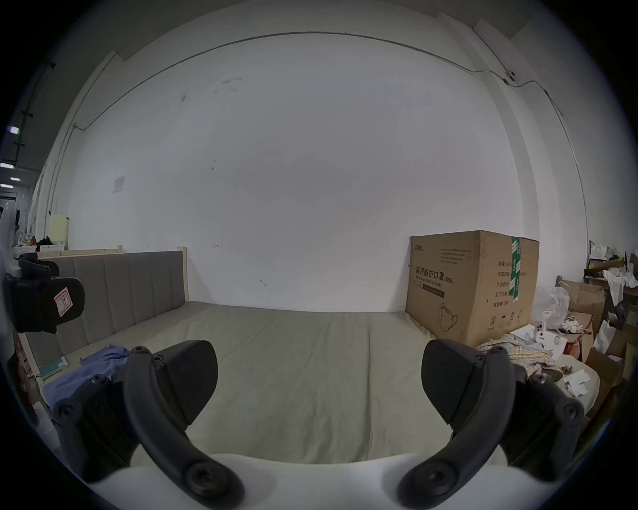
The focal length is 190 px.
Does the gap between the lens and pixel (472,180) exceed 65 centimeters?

Yep

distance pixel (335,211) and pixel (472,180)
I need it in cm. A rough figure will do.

About 115 centimeters.

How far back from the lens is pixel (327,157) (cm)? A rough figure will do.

Its depth is about 109 centimeters.

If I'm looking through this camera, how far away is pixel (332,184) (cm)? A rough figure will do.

110 centimeters from the camera.

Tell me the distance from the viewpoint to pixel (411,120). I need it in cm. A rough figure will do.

Approximately 106 centimeters.

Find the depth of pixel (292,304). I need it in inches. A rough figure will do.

It's about 45 inches away.

